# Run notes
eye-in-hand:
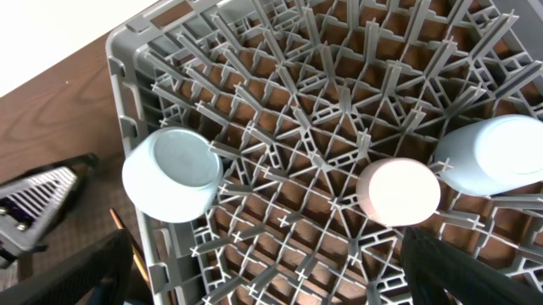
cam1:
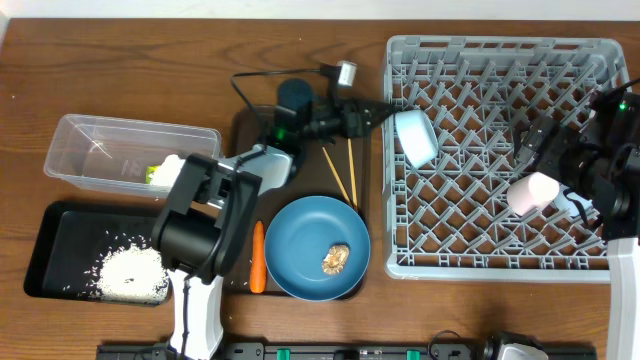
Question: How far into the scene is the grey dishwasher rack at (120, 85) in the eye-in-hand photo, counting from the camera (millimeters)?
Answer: 370 mm.

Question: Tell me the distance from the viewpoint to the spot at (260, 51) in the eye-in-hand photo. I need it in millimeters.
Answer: 394 mm.

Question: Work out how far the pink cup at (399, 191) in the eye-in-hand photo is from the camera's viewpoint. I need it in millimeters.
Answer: 237 mm.

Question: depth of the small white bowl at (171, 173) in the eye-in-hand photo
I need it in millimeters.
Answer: 288 mm.

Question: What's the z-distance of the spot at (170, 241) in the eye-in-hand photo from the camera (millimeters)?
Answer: 344 mm.

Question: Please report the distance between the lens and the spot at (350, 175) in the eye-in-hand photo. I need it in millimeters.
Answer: 328 mm.

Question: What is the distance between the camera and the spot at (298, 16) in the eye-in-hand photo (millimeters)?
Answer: 393 mm.

